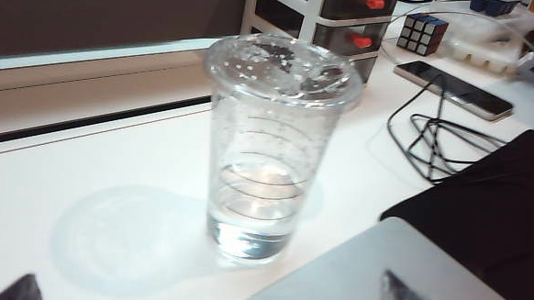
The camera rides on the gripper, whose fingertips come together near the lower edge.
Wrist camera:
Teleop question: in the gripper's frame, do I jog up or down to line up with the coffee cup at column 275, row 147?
down
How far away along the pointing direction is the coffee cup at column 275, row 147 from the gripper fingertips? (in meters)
0.133 m
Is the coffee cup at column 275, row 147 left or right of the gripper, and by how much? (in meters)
right: 0.023 m
